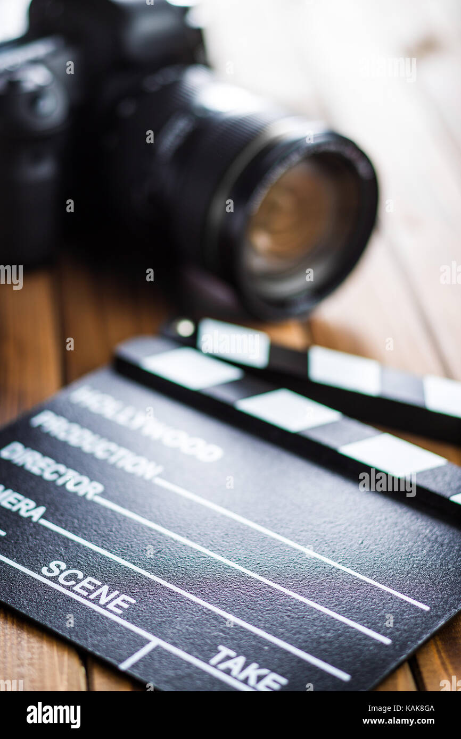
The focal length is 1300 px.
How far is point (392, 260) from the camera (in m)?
0.592
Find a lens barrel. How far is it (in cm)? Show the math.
Pixel: (243, 189)
Edges: (118, 107), (354, 262)
Size in pixels = sqrt((354 - 118)^2 + (262 - 107)^2) = 282 px
Actual size: about 12.0 cm
Distance = focal length * actual size / size in pixels = 1300 * 12.0 / 282 = 55.3 cm
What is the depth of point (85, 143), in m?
0.589
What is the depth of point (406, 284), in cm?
57.7
